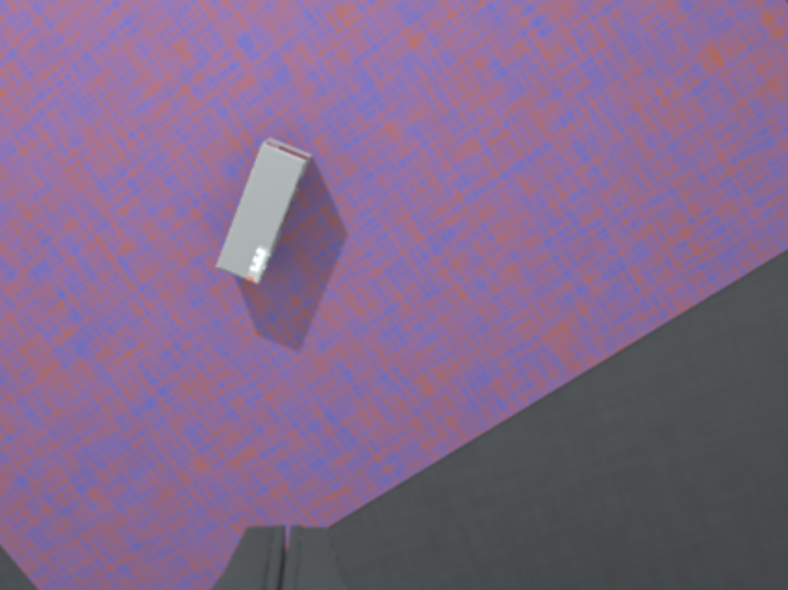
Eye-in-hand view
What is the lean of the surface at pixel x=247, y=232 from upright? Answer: 90 degrees.
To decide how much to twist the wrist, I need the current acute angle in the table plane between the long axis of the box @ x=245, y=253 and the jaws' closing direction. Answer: 68 degrees.
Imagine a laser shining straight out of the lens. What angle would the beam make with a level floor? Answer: 73 degrees.
